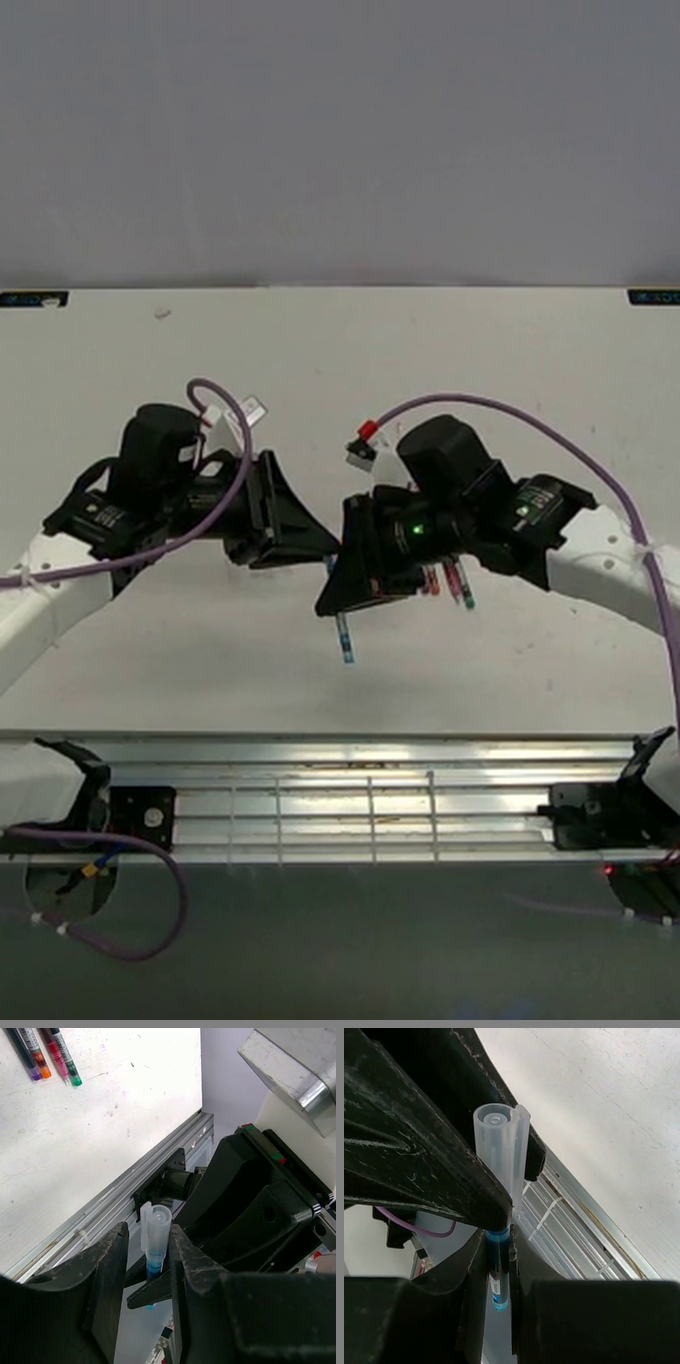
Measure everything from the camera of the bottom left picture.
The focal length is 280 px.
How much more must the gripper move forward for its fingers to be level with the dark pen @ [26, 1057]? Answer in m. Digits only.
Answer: 0.194
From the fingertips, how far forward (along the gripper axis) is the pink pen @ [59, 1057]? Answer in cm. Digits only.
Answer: 22.5
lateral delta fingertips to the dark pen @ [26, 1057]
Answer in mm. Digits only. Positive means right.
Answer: -125
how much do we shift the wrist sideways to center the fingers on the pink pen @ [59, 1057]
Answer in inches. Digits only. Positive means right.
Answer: -4.1
